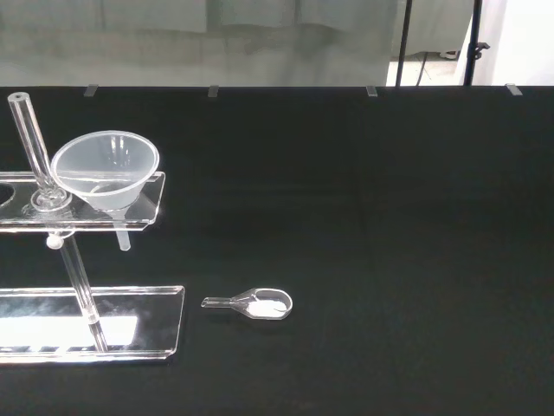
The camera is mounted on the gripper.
Point to a scoop.
Answer: (x=257, y=302)
The point at (x=426, y=13): more than 500 centimeters from the lens or not?
Answer: No.
Guess how far the point at (x=206, y=376) is from the lens.
Answer: 55.7 centimeters.
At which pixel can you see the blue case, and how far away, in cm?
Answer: This photo doesn't show any blue case.
